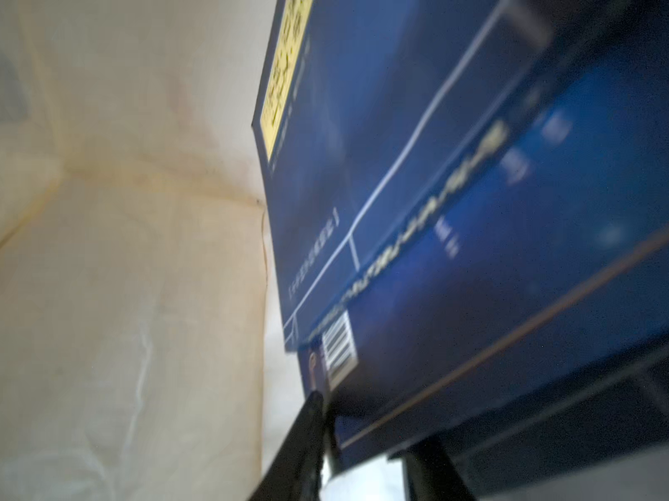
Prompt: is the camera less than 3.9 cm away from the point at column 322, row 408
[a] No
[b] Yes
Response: a

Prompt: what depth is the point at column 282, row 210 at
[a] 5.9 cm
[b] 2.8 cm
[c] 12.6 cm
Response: c

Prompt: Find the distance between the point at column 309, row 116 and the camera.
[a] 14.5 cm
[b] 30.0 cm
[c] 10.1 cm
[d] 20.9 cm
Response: c

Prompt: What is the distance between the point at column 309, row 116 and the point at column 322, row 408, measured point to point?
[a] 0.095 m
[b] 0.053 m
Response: a

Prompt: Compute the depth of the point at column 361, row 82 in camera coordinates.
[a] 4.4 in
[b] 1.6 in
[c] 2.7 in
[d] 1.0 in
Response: c

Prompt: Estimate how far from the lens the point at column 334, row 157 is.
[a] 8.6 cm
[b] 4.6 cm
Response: a

